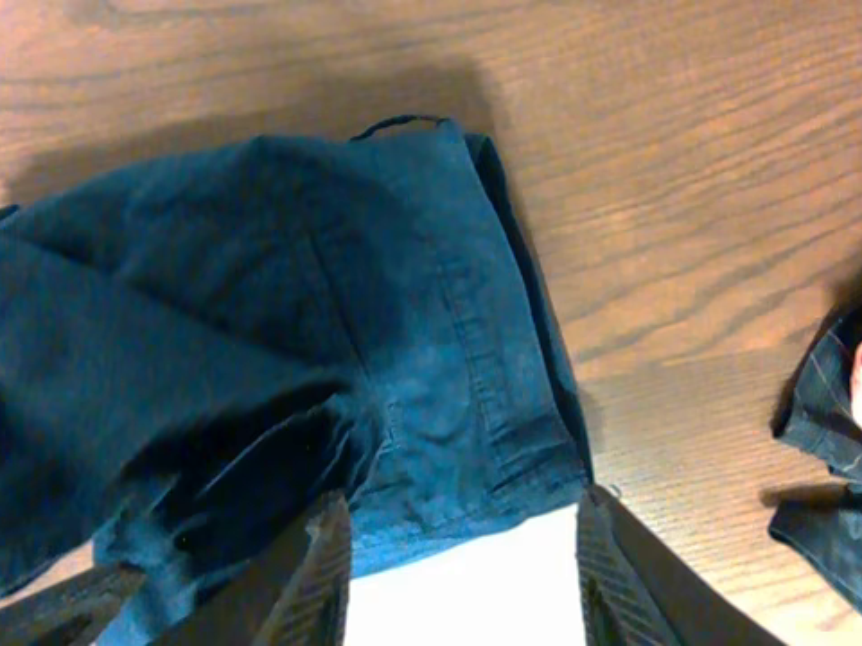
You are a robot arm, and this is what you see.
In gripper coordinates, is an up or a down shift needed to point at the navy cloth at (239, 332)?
down
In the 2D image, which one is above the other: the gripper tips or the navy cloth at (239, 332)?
the navy cloth at (239, 332)
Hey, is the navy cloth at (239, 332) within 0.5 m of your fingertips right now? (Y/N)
Y
